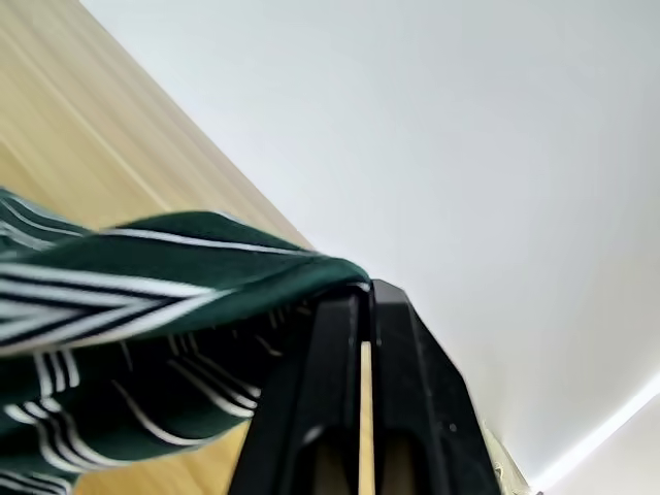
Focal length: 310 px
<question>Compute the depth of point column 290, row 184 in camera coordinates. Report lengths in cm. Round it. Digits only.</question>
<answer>63</answer>
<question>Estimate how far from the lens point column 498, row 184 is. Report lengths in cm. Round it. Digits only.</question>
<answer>59</answer>
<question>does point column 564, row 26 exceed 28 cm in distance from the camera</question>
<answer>yep</answer>
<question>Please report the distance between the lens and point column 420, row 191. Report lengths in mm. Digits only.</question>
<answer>612</answer>
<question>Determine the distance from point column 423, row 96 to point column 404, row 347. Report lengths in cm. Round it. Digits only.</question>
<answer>61</answer>
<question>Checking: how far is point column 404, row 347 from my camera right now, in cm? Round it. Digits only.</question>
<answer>6</answer>
